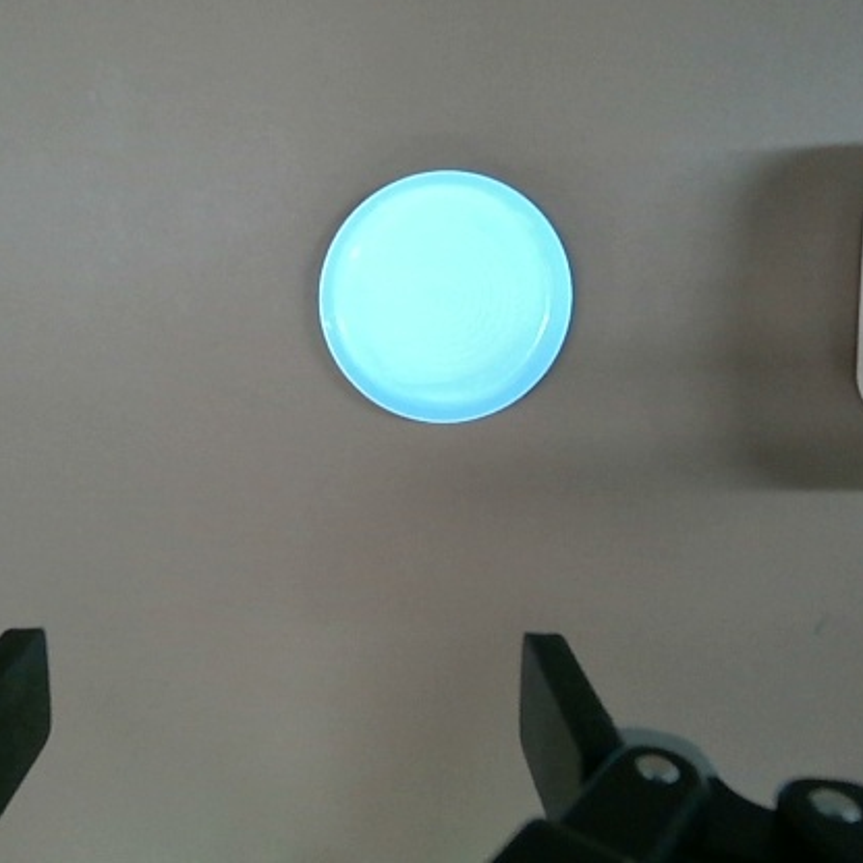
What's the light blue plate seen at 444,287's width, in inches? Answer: The light blue plate seen at 444,287: about 7.3 inches.
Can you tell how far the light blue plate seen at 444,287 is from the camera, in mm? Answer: Estimated at 606 millimetres.
